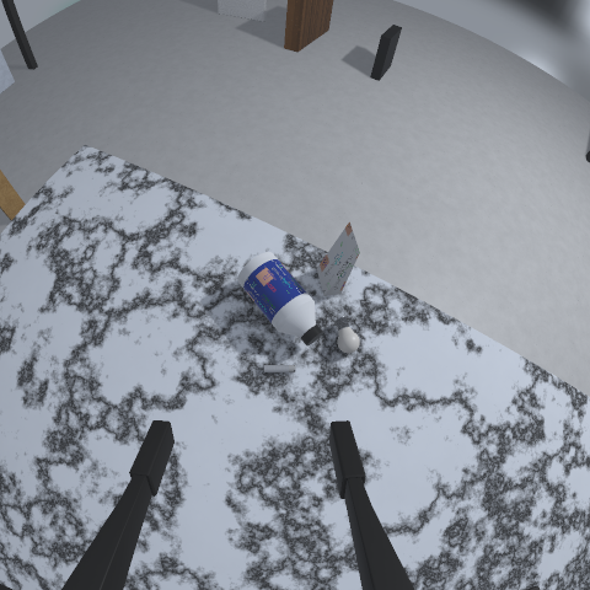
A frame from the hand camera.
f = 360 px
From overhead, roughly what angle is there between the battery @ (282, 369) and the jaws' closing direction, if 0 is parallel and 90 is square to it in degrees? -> 0
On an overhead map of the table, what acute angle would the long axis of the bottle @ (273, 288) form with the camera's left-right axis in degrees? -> 51
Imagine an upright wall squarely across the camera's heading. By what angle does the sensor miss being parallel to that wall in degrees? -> 65
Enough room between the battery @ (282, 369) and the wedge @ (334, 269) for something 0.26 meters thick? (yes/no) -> no
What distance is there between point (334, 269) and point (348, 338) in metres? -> 0.10
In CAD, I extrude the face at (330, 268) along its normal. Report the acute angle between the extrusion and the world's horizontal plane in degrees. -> 13
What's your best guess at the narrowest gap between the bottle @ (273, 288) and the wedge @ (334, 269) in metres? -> 0.04
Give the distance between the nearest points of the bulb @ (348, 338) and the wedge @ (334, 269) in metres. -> 0.05
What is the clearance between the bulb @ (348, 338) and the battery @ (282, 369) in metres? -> 0.07
